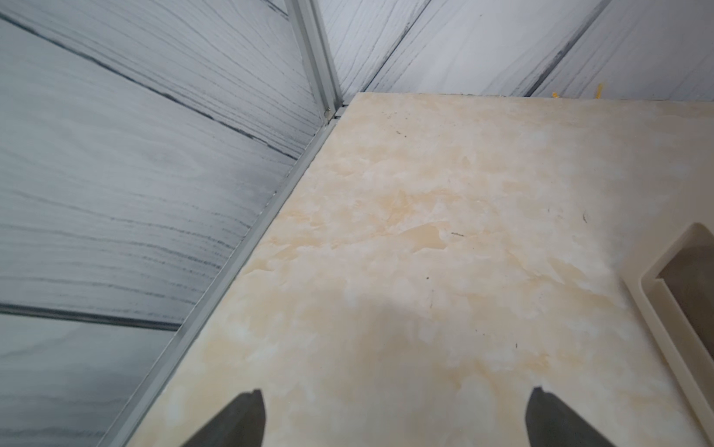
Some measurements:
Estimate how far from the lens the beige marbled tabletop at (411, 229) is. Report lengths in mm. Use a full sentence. The depth of the beige marbled tabletop at (411, 229) is 255mm.
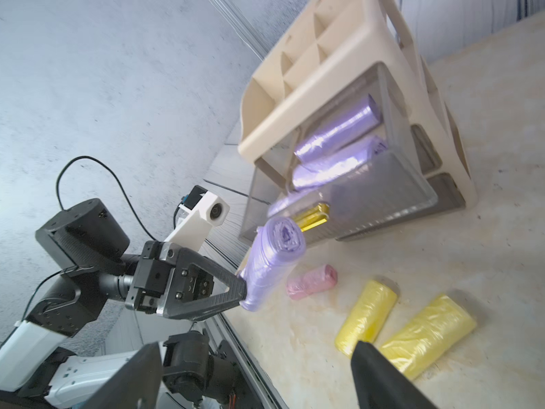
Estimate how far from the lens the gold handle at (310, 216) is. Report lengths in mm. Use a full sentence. The depth of the gold handle at (310, 216) is 215mm.
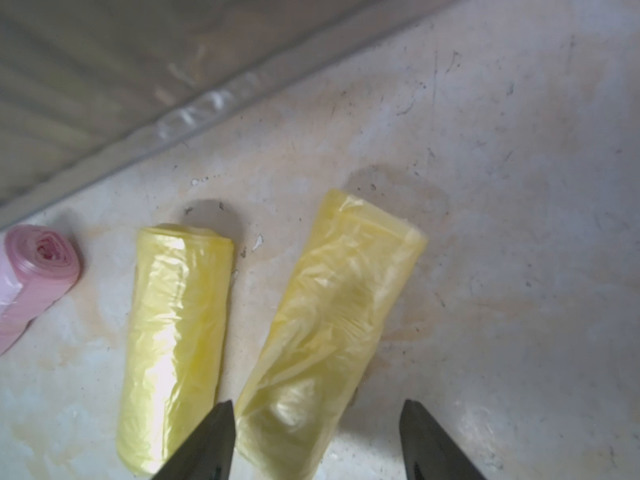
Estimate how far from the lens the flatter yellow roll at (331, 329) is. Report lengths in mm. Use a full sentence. The depth of the flatter yellow roll at (331, 329) is 90mm.
